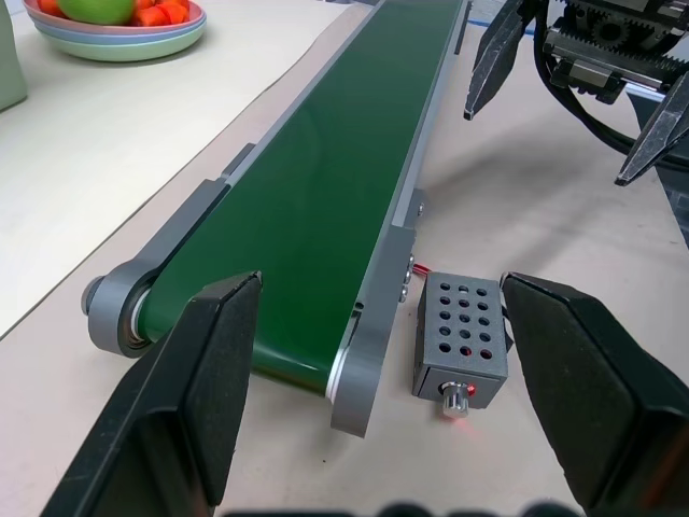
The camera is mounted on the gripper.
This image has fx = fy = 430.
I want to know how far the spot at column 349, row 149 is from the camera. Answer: Around 24.4 centimetres.
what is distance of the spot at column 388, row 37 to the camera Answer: About 38.1 centimetres.
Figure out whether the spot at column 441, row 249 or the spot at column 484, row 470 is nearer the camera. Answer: Should be the spot at column 484, row 470.
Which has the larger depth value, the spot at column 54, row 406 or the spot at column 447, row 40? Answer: I think the spot at column 447, row 40.
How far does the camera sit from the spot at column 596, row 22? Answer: The spot at column 596, row 22 sits about 18.5 centimetres away.
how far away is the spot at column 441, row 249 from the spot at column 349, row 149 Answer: approx 9.2 centimetres
